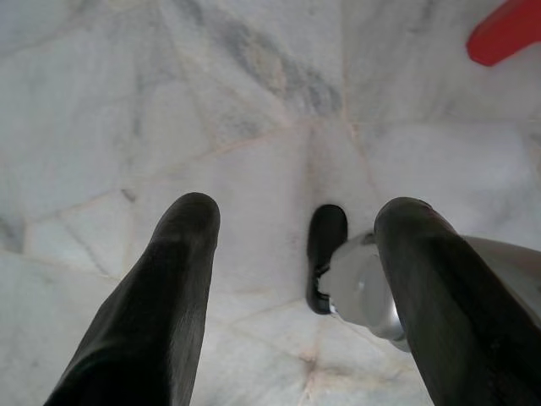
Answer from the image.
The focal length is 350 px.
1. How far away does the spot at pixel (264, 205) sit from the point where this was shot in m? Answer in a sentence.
From the lens, the spot at pixel (264, 205) is about 0.643 metres away.
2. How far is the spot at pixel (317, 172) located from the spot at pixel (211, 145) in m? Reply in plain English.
Straight-line distance, the spot at pixel (317, 172) to the spot at pixel (211, 145): 0.205 metres.
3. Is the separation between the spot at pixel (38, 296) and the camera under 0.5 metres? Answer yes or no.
No
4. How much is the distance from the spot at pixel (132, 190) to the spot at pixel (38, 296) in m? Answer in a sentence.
The 3D distance between the spot at pixel (132, 190) and the spot at pixel (38, 296) comes to 0.276 metres.
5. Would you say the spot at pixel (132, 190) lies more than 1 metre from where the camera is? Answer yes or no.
No
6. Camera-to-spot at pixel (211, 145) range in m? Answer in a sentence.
From the lens, the spot at pixel (211, 145) is about 0.646 metres away.
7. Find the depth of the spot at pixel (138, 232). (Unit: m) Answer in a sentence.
The distance between the lens and the spot at pixel (138, 232) is 0.650 metres.
